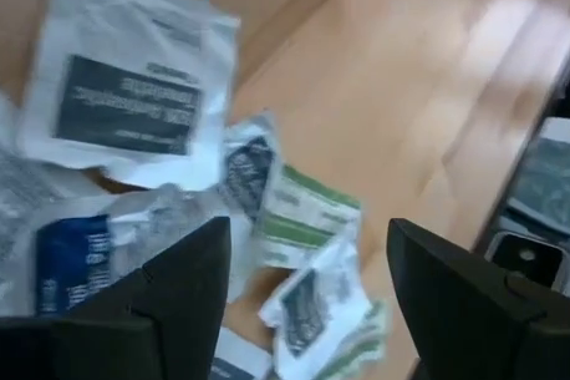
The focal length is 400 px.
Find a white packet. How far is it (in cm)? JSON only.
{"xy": [126, 107], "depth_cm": 10.1}
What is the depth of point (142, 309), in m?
0.059
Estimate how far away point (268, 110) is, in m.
0.138
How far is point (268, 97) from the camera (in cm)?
13.7
